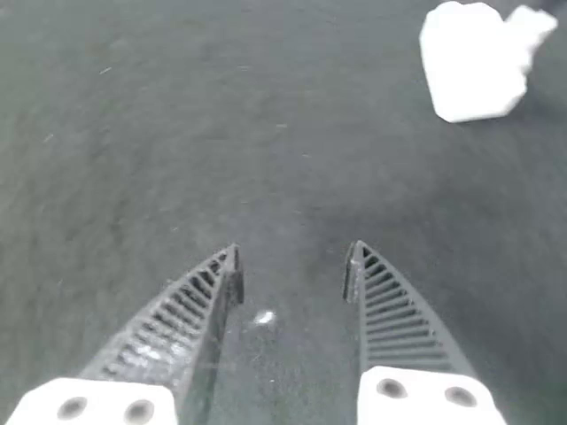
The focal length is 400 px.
Where along the depth axis is the surface at (125, 187), counting from the camera (meters)?
0.199m.
Is the white block at (469, 62) farther from the camera than the surface at (216, 73)? (yes/no)
No.
is the surface at (561, 27) further away than 0.33m from cam
(yes/no)
No.
the depth at the surface at (519, 331) (meters)?
0.153m.
What's the length of the vector from the white block at (469, 62) to the surface at (112, 204) (meters)?
0.174m.
Which sits closer to the camera, the surface at (223, 391) or the surface at (112, 204), in this frame?
The surface at (223, 391).
